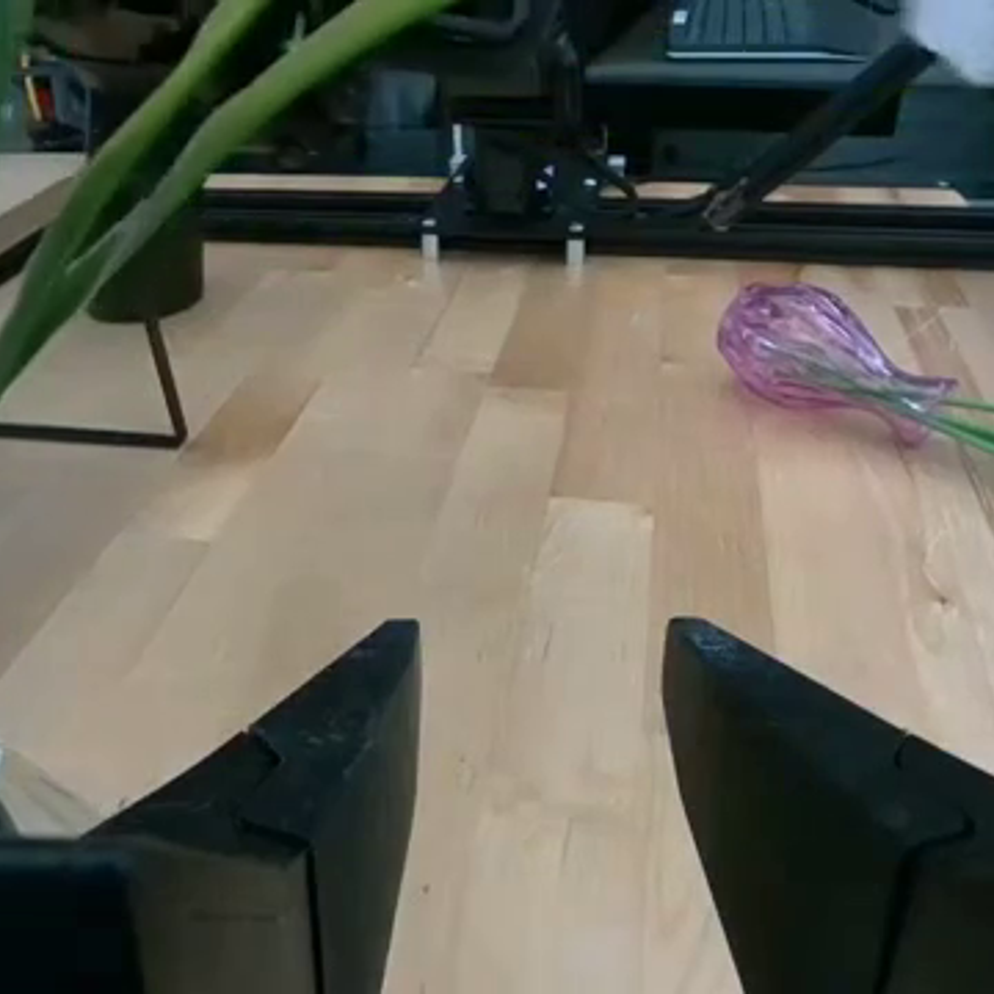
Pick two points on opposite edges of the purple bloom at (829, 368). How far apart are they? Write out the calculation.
Physical span ≈ 4.8 cm
Edge pixels: (806, 408), (858, 320)
Span in pixels = √((858 − 806)² + (408 − 320)²) = 102 px
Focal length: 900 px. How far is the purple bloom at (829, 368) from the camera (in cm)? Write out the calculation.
Distance = focal length × physical span / span in pixels = 900 × 4.8 / 102 = 42.4 cm
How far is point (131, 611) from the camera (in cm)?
36.2
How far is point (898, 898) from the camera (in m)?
0.058
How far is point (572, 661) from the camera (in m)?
0.330
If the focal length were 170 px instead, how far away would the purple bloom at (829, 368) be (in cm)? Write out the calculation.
Distance = focal length × physical span / span in pixels = 170 × 4.8 / 102 = 8.0 cm
